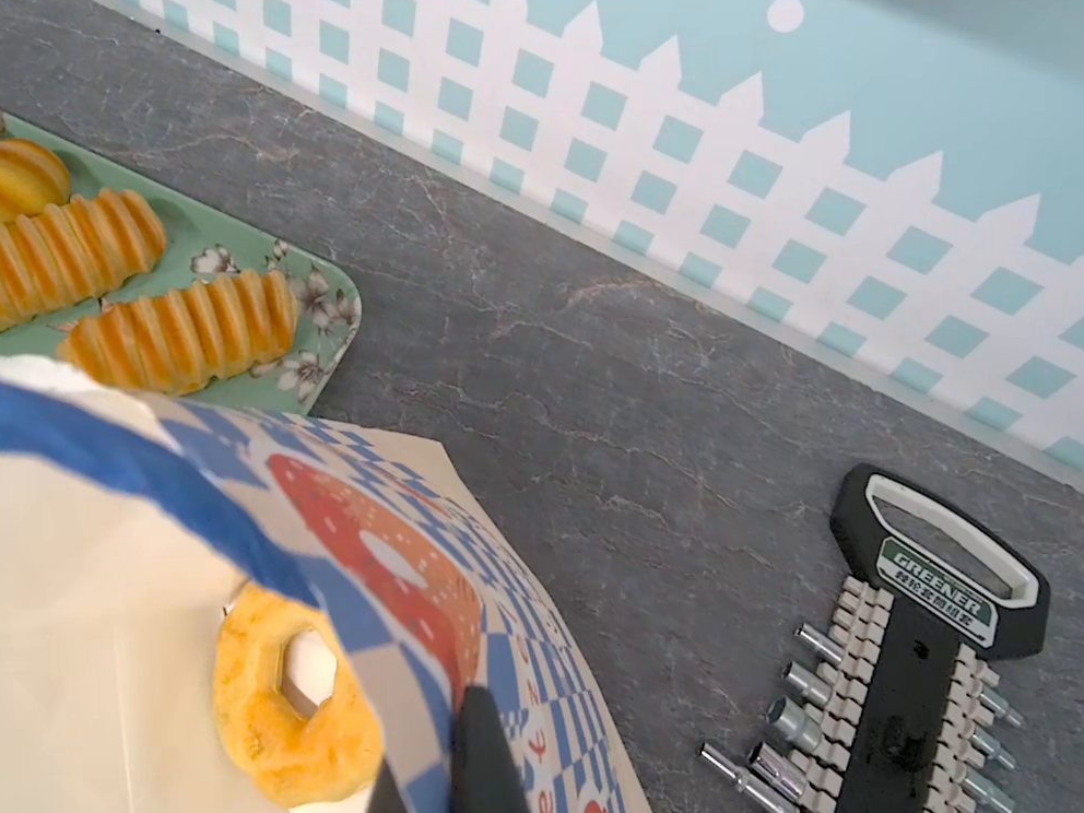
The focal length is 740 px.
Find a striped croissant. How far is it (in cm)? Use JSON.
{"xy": [48, 259], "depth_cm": 46.7}
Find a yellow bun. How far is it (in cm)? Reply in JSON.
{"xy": [12, 177], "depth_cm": 49.4}
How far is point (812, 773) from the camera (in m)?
0.39
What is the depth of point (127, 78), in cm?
63.5
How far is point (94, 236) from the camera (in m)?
0.48
